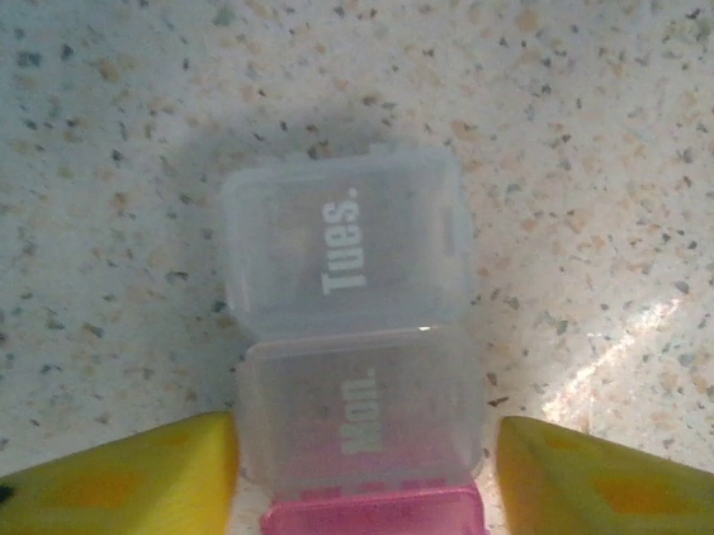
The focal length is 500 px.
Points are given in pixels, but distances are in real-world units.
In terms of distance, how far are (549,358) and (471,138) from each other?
49 millimetres

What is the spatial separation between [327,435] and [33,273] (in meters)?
0.071

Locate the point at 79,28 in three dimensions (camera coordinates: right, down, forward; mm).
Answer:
(-55, -47, 96)

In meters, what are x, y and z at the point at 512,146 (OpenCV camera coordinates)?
(0.031, -0.024, 0.098)

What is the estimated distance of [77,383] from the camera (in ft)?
0.353

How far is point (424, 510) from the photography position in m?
0.087

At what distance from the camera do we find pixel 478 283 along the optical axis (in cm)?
10.2

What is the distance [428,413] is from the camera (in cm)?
9.1

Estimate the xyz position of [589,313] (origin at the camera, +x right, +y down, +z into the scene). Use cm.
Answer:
(4.9, 1.0, 10.3)

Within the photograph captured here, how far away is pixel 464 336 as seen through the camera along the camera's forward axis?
10.4 cm

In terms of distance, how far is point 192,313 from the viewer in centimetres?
10.5

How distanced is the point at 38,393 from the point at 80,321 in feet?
0.064

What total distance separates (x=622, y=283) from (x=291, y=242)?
0.225ft

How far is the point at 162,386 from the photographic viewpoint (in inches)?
4.22

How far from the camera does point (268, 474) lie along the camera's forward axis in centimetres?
9.0

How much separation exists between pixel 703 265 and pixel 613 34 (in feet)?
0.166

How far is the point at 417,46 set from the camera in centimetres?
9.6

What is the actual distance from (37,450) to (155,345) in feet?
0.123
